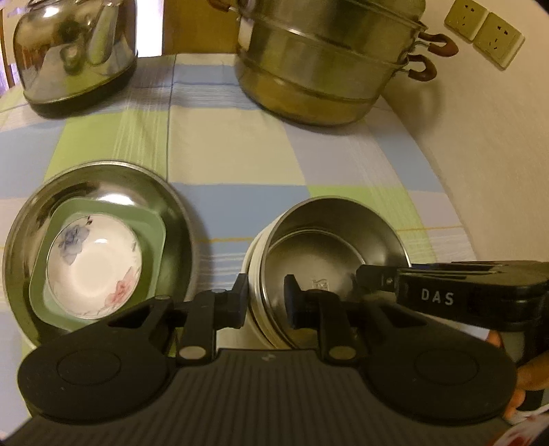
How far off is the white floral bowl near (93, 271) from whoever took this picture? I'd estimate 7.9 inches.
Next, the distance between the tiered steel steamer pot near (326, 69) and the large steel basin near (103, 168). approx 11.4 inches
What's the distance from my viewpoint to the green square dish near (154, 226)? It's 9.3 inches away.
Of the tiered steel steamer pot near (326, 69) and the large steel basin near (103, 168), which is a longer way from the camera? The tiered steel steamer pot is deeper.
